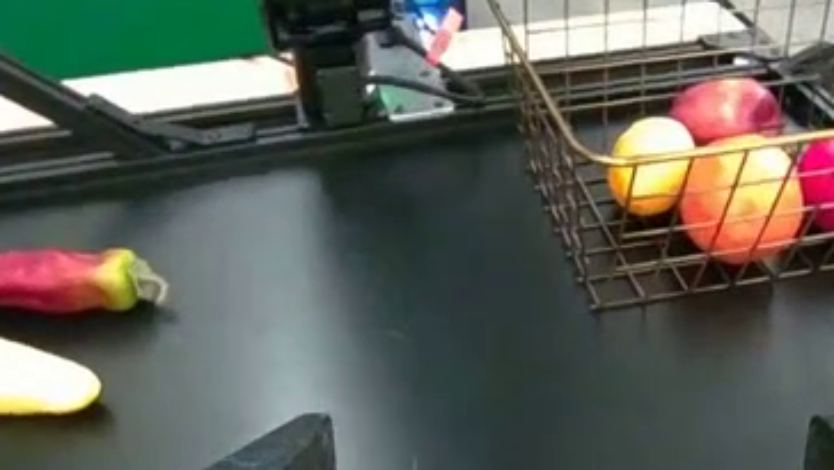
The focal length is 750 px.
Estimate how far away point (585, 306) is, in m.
0.446
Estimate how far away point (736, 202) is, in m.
0.426
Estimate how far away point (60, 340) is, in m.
0.423
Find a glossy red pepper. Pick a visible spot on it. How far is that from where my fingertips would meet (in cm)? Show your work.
Where the fingertips would meet: at (589, 453), depth ≈ 10.9 cm
Glossy red pepper: at (30, 278), depth ≈ 41.6 cm
Forward = object depth - fingertip depth = 41.6 - 10.9 = 30.7 cm
Right of the fingertips ≈ -28.4 cm
Down from the fingertips ≈ -4.5 cm
Distance = √(forward² + right² + down²) = √(30.7² + (-28.4)² + (-4.5)²) = 42.1 cm
